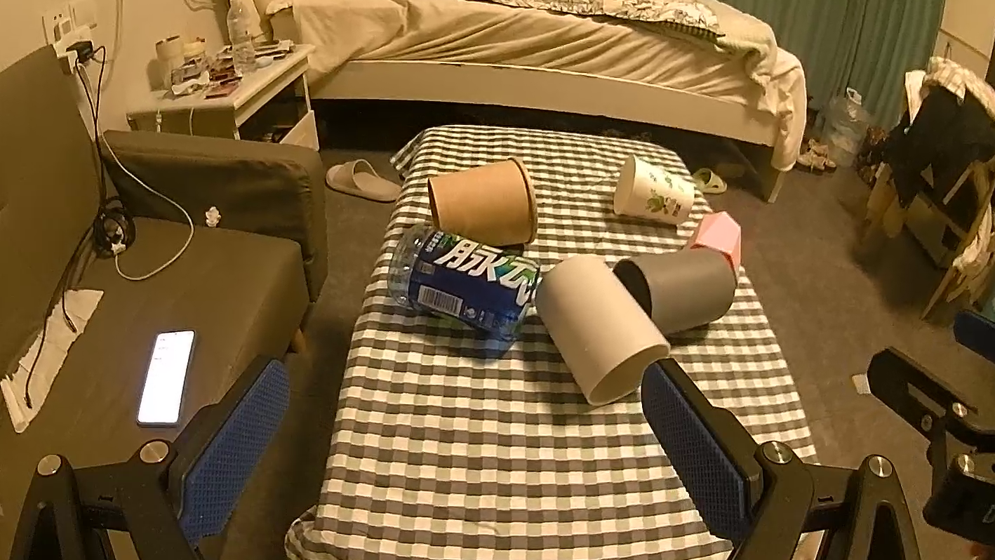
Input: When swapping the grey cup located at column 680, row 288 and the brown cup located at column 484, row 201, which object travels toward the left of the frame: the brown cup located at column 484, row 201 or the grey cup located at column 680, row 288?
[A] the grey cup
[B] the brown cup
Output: [A]
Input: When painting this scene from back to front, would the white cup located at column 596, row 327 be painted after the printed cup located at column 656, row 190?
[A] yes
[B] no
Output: [A]
